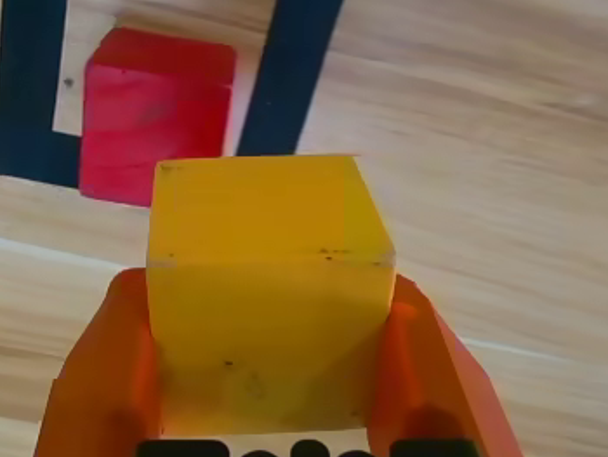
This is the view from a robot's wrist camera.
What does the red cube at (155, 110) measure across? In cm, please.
3.8
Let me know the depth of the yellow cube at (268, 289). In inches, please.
4.6
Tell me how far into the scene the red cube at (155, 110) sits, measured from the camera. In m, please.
0.182
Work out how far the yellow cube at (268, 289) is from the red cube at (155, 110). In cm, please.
8.3
